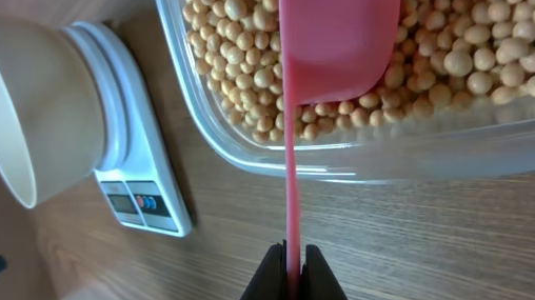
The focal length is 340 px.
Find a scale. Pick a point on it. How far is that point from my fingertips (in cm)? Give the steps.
Where the fingertips would meet: pixel (294, 261), depth ≈ 9.5 cm
Scale: pixel (134, 174), depth ≈ 32.9 cm
Forward = object depth - fingertip depth = 32.9 - 9.5 = 23.4 cm
Right of the fingertips ≈ -15.6 cm
Down from the fingertips ≈ 0.2 cm
Distance = sqrt(forward^2 + right^2 + down^2) = sqrt(23.4^2 + (-15.6)^2 + 0.2^2) = 28.1 cm
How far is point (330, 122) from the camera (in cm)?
12.6
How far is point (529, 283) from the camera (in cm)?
14.9
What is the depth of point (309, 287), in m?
0.07
